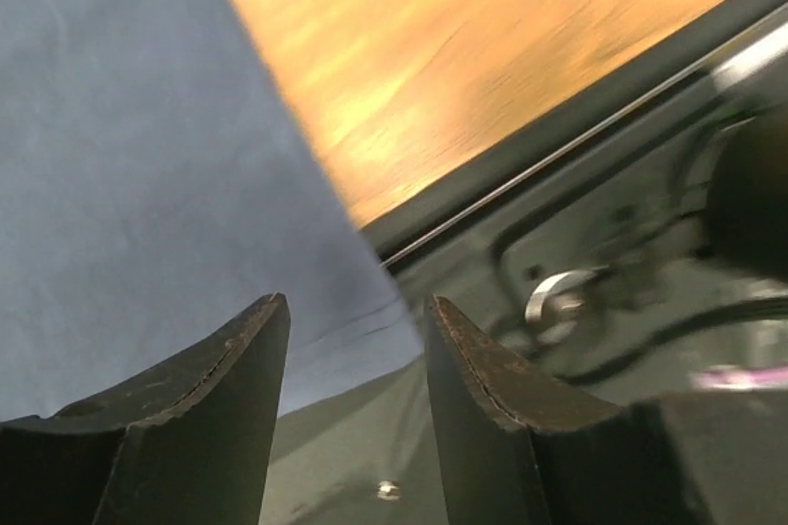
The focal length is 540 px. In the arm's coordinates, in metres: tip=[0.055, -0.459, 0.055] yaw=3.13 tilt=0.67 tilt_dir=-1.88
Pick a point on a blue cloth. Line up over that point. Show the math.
Blue cloth: pixel (128, 185)
Spot straight below the gripper: (332, 265)
Offset right in the image ≈ -0.062 m
Offset up in the image ≈ 0.030 m
Image right, in the arm's axes = (cos(yaw), sin(yaw)) = (cos(3.13), sin(3.13)) = (-1.000, 0.012)
Image up, in the arm's axes = (-sin(yaw), cos(yaw)) = (-0.012, -1.000)
Move = offset right × image right + offset up × image up = -0.062 × (-1.000, 0.012) + 0.030 × (-0.012, -1.000) = (0.062, -0.031) m
New position = tip + move = (0.055, -0.459) + (0.062, -0.031) = (0.117, -0.490) m
Distance to move = √(0.062² + (-0.031)²) = 0.069 m
Lined up before the move (within 0.02 m)? 0.069 ≥ 0.02, so no
